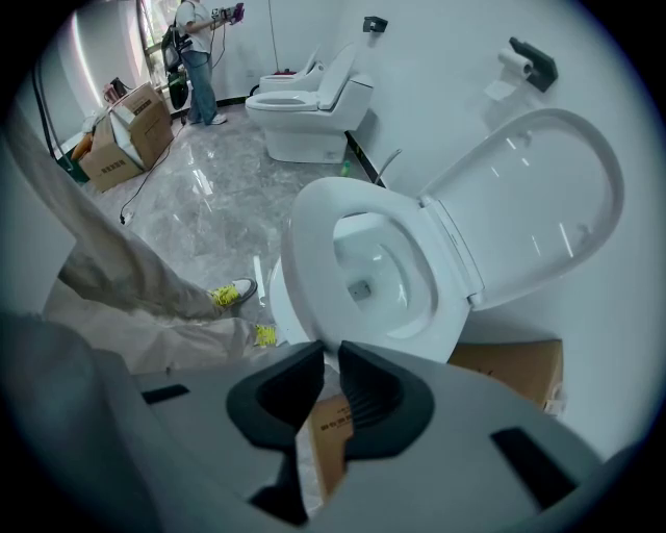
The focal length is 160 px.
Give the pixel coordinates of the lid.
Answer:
[540, 198]

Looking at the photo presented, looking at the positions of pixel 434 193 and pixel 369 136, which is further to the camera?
pixel 369 136

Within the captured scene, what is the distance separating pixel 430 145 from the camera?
60.0cm

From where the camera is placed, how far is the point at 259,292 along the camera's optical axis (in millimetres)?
701

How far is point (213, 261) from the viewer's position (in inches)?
27.45

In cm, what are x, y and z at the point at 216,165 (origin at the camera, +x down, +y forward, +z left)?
(-73.8, 91.4, 86.8)

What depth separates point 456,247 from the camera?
37.7cm

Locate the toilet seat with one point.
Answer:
(309,245)

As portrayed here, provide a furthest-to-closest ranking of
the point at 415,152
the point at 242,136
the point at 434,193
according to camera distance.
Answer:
the point at 242,136 → the point at 415,152 → the point at 434,193

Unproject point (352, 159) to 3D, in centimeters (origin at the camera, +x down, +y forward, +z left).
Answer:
(-88.5, 120.4, -17.4)

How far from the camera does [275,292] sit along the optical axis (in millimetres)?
297

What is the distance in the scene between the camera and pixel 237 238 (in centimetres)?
76.6

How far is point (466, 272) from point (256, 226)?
944 mm

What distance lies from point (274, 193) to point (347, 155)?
2.509ft

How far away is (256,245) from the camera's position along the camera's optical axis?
775mm

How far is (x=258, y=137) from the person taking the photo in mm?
1105

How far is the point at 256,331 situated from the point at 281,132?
1.153 m

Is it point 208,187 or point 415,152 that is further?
point 208,187

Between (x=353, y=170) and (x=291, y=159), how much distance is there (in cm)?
48.5
